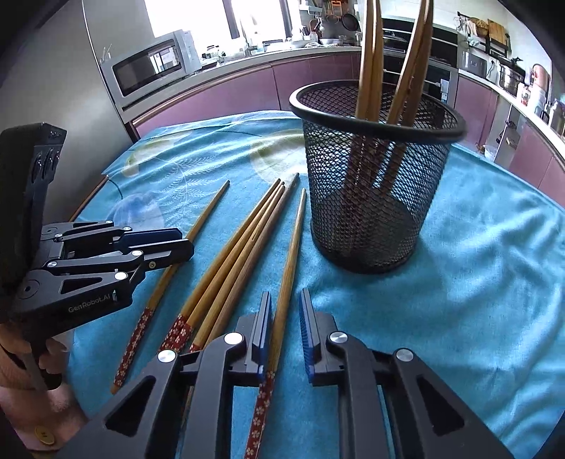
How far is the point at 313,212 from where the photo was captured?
0.139 metres

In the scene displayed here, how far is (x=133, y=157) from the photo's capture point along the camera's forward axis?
0.340m

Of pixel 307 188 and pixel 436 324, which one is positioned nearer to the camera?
pixel 436 324

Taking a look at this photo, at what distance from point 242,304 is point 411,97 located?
0.543 ft

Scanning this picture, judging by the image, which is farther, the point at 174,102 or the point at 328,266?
the point at 174,102

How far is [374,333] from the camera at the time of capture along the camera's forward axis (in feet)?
0.353

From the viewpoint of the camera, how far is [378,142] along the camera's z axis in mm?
66

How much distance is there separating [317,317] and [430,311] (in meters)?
0.077

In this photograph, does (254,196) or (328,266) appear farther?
(254,196)

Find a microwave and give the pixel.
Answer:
(148, 71)

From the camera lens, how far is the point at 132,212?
0.715ft

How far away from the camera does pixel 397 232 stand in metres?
0.105

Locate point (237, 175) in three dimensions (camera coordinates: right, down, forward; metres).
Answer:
(-0.049, -0.073, 0.219)

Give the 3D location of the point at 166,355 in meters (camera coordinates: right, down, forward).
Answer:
(-0.043, 0.041, 0.064)

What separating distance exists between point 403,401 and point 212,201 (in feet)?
0.664

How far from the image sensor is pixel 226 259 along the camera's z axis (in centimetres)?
15.0

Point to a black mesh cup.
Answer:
(374, 197)

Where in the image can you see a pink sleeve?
(35,424)

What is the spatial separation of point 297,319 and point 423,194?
9.7cm

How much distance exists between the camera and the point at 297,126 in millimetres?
264
